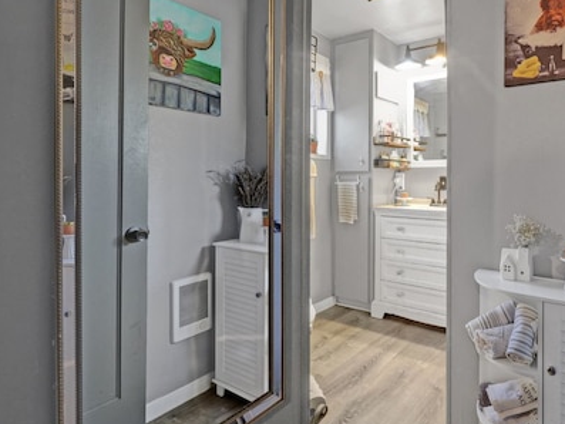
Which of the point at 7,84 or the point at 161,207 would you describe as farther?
the point at 161,207

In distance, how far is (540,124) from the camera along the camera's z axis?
139 cm

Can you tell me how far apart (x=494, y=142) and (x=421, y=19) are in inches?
82.2

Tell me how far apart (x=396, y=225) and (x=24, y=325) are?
3.05 meters

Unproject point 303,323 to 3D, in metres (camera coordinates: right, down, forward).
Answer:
(0.06, 0.27, 0.97)

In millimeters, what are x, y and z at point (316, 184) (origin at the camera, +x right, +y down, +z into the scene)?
(334, -264, 3552)

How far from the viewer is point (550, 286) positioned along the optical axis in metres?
1.31

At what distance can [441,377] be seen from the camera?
2.38m

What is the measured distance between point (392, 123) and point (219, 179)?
122 inches

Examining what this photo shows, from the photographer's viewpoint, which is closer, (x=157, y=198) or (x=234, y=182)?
(x=157, y=198)

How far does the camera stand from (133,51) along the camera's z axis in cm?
65

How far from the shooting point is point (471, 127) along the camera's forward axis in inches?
61.6

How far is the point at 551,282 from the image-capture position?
53.0 inches

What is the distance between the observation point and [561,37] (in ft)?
4.27

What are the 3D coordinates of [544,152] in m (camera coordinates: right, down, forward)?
(1.04, -0.23, 1.39)

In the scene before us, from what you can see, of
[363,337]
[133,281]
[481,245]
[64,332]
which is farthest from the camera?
[363,337]

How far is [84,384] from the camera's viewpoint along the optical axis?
24.2 inches

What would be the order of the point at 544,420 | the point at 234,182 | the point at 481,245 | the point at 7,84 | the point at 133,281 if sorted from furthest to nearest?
the point at 481,245 > the point at 544,420 > the point at 234,182 > the point at 133,281 > the point at 7,84

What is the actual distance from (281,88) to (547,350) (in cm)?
120

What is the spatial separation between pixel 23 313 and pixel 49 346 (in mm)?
56

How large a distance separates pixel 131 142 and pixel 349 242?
3138mm

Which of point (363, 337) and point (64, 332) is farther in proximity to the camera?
point (363, 337)

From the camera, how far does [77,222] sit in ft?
1.91
